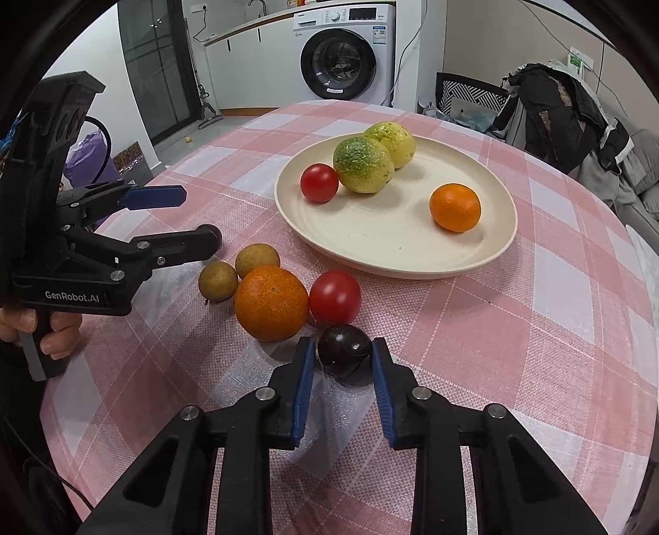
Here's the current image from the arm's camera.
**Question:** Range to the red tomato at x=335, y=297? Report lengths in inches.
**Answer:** 5.1 inches from the camera.

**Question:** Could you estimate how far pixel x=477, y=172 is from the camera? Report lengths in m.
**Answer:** 0.212 meters.

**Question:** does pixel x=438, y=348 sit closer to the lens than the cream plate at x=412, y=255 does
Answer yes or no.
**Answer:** Yes

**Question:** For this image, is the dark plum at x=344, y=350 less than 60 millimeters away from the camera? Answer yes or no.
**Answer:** No

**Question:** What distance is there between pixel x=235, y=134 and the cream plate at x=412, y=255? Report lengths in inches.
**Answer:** About 14.5 inches, straight-line.

